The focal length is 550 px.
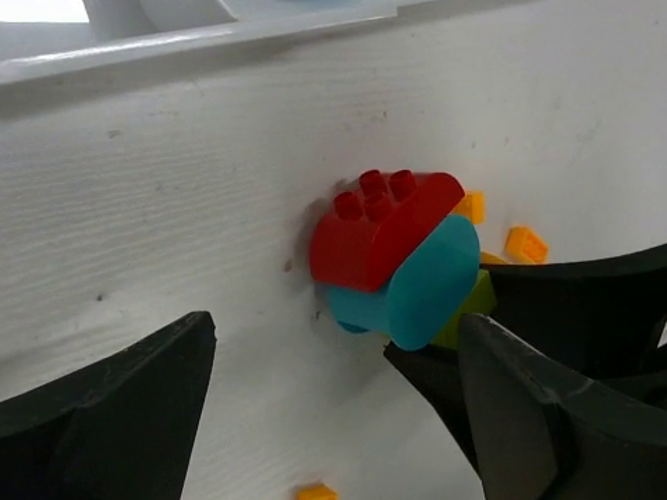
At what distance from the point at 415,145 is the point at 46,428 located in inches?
8.15

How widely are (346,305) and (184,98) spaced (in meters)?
0.09

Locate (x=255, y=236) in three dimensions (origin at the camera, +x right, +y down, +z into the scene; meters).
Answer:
(-0.028, -0.005, 0.201)

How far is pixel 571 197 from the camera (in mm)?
365

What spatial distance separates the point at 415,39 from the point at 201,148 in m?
0.12

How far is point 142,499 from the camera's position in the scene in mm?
103

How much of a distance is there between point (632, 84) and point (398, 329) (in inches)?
13.23

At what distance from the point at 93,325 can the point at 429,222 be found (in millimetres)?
120

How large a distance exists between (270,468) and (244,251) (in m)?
0.09

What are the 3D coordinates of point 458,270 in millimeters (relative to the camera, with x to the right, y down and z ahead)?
(51, 9, 219)

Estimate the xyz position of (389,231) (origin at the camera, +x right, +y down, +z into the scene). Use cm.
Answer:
(2.0, -0.6, 19.2)

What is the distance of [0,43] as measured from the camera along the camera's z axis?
14.1cm

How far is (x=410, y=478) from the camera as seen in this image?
282 millimetres

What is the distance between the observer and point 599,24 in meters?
0.36

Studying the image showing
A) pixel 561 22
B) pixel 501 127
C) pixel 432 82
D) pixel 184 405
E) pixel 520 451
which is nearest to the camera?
pixel 520 451

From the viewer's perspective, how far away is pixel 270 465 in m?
0.22

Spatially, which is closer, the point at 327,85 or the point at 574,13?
the point at 327,85

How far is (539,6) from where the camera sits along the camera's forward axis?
30.7cm

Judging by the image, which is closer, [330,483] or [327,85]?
[327,85]

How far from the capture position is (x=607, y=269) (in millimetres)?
209

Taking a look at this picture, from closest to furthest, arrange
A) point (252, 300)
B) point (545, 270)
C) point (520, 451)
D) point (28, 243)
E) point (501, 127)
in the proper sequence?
point (520, 451) < point (28, 243) < point (252, 300) < point (545, 270) < point (501, 127)

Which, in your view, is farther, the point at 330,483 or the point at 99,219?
the point at 330,483

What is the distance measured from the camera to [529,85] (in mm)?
310
